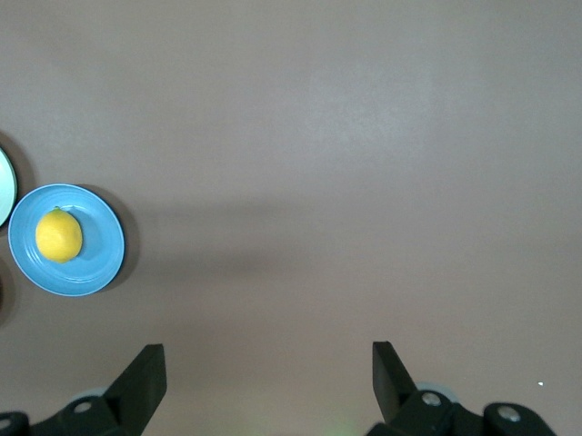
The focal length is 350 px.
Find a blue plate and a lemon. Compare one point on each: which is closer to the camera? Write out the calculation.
Blue plate: pixel (85, 274), depth ~ 62.1 cm
Lemon: pixel (59, 236), depth ~ 56.0 cm
Compare the depths: 56.0 < 62.1
Closer to the camera: lemon
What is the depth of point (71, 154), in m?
0.596
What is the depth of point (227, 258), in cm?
62.3
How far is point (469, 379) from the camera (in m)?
0.655
